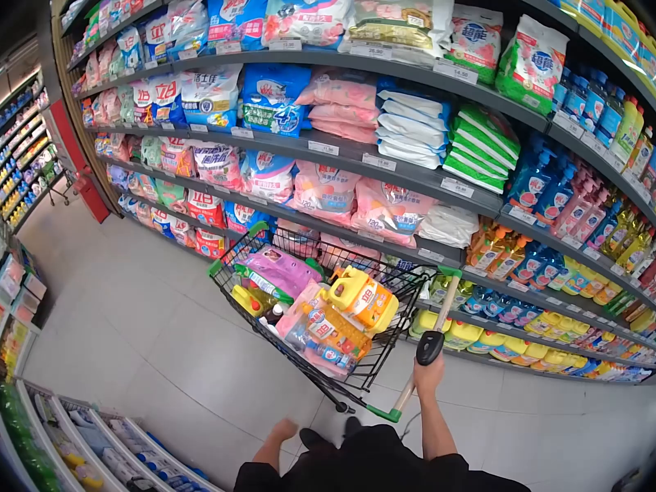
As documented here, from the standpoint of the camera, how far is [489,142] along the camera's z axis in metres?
0.59

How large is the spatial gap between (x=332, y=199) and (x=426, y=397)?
27.82 inches

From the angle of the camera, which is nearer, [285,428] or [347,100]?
[285,428]

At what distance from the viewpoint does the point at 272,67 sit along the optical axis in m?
0.67

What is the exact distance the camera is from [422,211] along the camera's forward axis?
2.794 feet

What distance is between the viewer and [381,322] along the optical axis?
78.2cm

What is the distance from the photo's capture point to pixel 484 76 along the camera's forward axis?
462 mm

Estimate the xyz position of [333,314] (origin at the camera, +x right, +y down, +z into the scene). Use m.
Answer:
(0.017, 0.220, 0.798)

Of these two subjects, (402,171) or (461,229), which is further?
(461,229)

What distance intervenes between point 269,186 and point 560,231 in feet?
3.62

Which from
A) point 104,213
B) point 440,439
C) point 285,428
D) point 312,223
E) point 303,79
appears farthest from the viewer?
point 104,213

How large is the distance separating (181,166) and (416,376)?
1.33 meters

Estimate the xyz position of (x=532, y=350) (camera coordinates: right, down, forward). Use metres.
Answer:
(1.317, 0.681, 1.123)

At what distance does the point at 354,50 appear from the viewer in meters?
0.47

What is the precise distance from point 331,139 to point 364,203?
0.26 meters

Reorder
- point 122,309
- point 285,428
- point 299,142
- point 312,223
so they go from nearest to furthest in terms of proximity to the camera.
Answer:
point 285,428, point 299,142, point 312,223, point 122,309

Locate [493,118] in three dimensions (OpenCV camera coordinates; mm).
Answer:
(540, -413, 615)

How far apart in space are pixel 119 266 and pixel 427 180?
244.9 centimetres

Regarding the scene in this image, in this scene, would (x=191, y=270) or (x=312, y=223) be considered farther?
(x=191, y=270)

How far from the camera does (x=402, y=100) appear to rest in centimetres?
61.9

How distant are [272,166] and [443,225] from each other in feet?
2.28

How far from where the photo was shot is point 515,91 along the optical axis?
0.38m

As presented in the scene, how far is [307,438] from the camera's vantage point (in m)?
1.11
